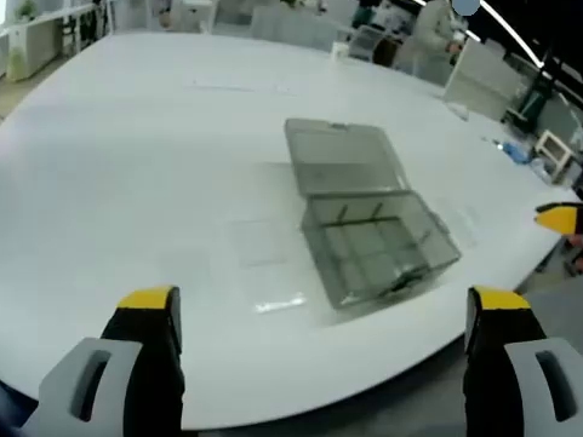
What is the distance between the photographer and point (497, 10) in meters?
2.243

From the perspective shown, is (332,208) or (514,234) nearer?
(332,208)

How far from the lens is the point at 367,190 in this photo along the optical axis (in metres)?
0.316

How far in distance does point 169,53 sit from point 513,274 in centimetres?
103.0

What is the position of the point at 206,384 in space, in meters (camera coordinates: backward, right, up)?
(-0.169, -0.071, -0.136)

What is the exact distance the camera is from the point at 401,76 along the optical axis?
1.120 m

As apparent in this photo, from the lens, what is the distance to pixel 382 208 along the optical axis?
324 millimetres

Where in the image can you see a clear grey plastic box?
(379, 245)

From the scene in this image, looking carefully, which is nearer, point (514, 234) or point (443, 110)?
point (514, 234)

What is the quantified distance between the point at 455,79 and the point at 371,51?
83.76 inches

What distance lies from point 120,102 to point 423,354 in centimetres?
62.3

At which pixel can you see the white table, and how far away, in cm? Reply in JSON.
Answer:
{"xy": [139, 142], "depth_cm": 33.2}

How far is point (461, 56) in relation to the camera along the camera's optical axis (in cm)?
81.5

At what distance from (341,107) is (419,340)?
534mm

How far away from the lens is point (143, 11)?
1250mm

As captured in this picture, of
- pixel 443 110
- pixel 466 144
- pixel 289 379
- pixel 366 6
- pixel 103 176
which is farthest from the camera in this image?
pixel 366 6

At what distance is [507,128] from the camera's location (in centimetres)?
116.5

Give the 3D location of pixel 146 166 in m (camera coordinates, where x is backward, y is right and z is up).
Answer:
(-0.304, -0.199, 0.062)

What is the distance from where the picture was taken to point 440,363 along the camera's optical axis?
0.221m
